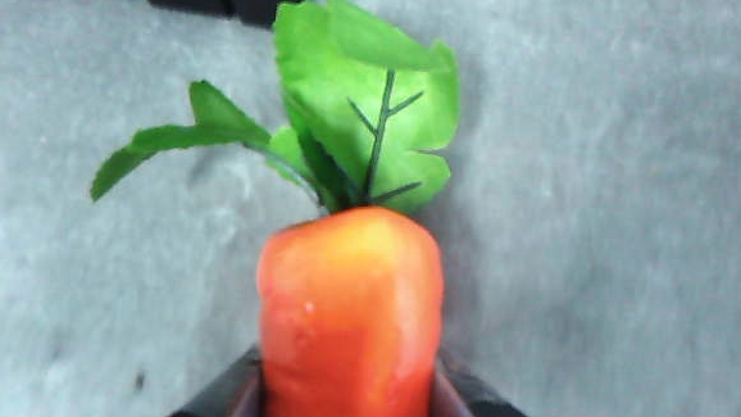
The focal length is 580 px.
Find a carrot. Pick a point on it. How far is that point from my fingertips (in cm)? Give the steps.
Where the fingertips would meet: at (346, 358), depth ≈ 13.4 cm
Carrot: at (350, 281), depth ≈ 10.4 cm
Forward = object depth − fingertip depth = 10.4 − 13.4 = -3.0 cm
Right of the fingertips ≈ 0.1 cm
Down from the fingertips ≈ -2.0 cm
Distance = √(forward² + right² + down²) = √((-3.0)² + 0.1² + (-2.0)²) = 3.6 cm
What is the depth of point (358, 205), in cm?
12.8
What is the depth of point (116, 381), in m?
0.150
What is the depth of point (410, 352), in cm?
10.7
